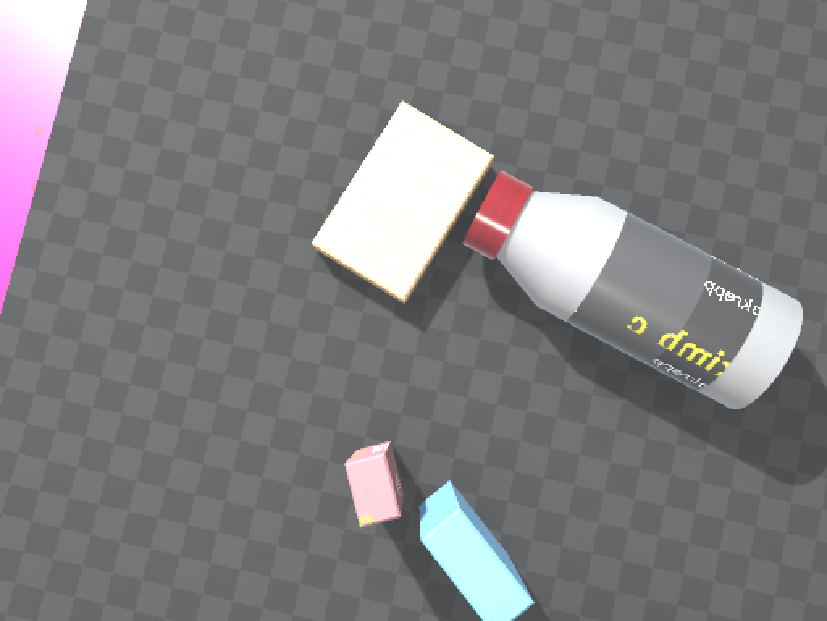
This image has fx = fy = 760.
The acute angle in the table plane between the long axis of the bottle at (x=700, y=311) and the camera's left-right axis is 28°.
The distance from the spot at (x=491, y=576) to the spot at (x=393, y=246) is 12.4 centimeters.
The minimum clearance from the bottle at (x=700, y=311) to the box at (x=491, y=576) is 7.2 centimeters.
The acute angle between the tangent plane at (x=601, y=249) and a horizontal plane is 2°.
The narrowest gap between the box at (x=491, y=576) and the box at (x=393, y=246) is 7.0 centimeters.
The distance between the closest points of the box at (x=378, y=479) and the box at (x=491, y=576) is 0.7 centimeters.
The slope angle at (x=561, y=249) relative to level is 27°.
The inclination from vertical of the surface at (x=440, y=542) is 89°.
